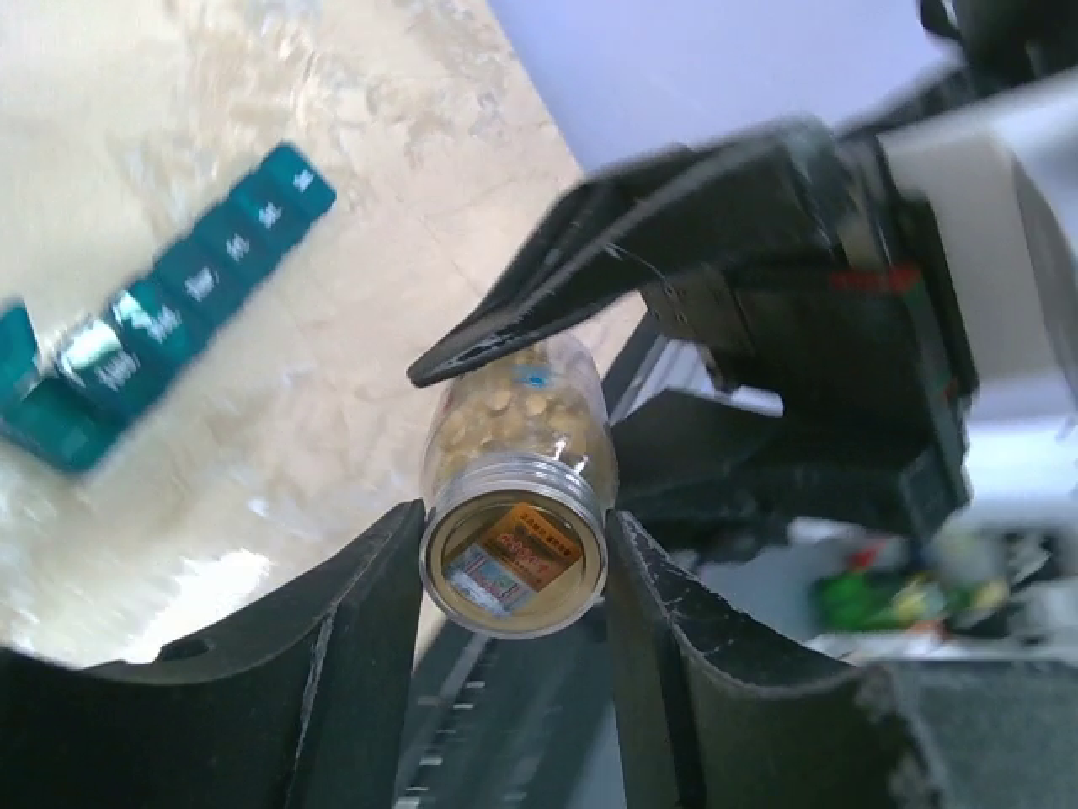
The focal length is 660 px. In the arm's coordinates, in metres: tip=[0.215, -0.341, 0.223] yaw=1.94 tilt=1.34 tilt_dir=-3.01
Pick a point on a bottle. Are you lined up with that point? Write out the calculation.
Bottle: pixel (517, 459)
Going straight down, the gripper lands at: (513, 518)
Error right in the image ≈ -0.008 m
Error up in the image ≈ 0.010 m
Image right, in the arm's axes = (cos(yaw), sin(yaw)) = (cos(1.94), sin(1.94)) = (-0.361, 0.933)
Image up, in the arm's axes = (-sin(yaw), cos(yaw)) = (-0.933, -0.361)
Move = error right * image right + error up * image up = -0.008 * (-0.361, 0.933) + 0.010 * (-0.933, -0.361) = (-0.006, -0.011) m
Goal = tip + move = (0.215, -0.341) + (-0.006, -0.011) = (0.209, -0.352) m
Length of the move = sqrt((-0.006)^2 + (-0.011)^2) = 0.013 m
Lined up (within 0.02 m)? 0.013 < 0.02, so yes
